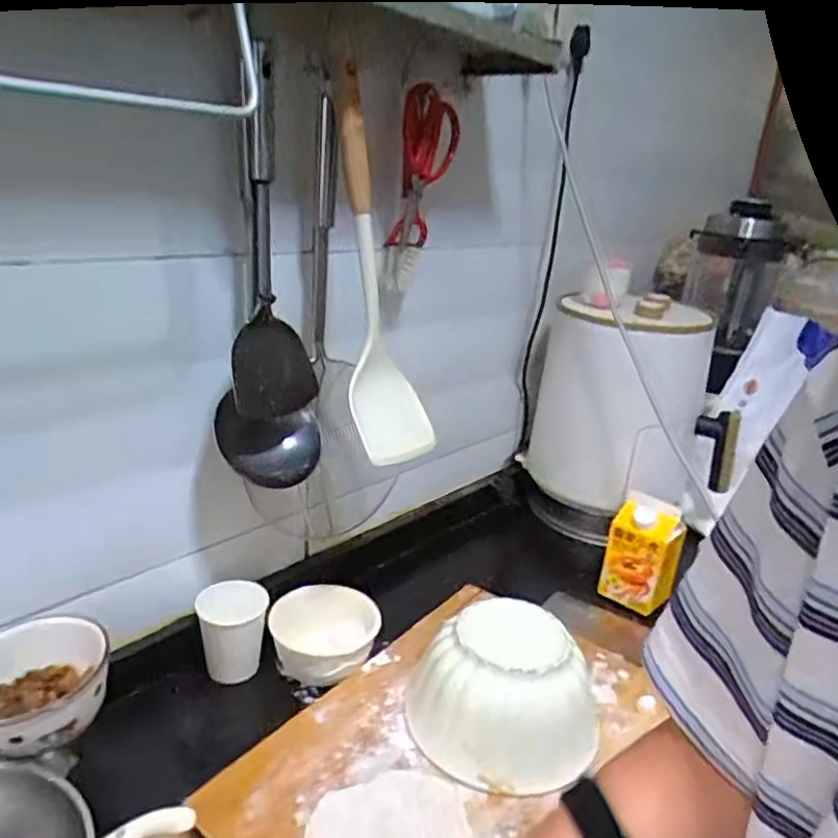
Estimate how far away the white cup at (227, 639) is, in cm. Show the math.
Opposite edges: (233, 579), (233, 684)
Real size ~ 11.1 cm
Size in the image = 684 - 579 = 105 px
Focal length ~ 670 px
Distance from the camera = focal length * real size / size in the image = 670 * 11.1 / 105 = 70.8 cm
